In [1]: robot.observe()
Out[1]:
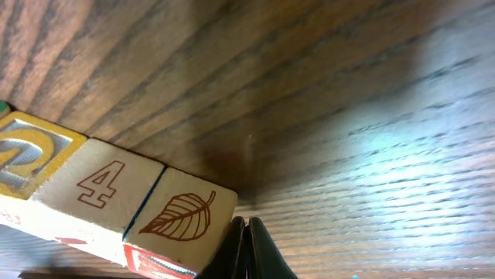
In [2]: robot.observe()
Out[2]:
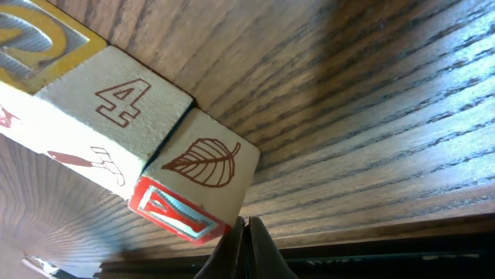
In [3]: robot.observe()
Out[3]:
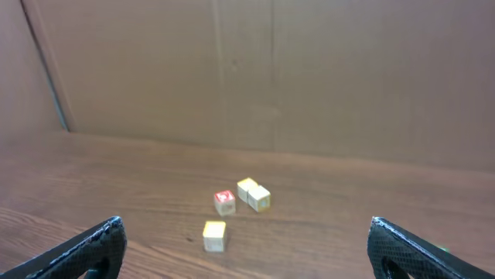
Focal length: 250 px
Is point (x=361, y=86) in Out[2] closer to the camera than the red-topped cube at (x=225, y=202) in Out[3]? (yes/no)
yes
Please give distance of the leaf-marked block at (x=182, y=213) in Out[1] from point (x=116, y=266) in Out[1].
0.182 m
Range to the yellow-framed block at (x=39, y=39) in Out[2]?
0.066 m
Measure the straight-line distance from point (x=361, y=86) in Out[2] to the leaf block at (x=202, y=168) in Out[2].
0.048 m
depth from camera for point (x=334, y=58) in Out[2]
0.060 m
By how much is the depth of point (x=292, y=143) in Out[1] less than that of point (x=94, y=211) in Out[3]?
0.409 m
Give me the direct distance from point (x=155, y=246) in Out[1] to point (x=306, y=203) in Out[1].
0.053 m
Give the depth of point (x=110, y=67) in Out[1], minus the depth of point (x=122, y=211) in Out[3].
-0.407 m
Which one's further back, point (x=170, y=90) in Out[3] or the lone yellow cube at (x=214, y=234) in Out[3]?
point (x=170, y=90) in Out[3]
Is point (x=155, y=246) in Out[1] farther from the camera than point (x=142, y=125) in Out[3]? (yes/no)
no
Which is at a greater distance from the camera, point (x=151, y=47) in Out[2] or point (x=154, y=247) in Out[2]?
point (x=154, y=247) in Out[2]
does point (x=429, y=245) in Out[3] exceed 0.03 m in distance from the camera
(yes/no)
yes
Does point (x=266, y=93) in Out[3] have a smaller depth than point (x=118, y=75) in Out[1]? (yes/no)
no
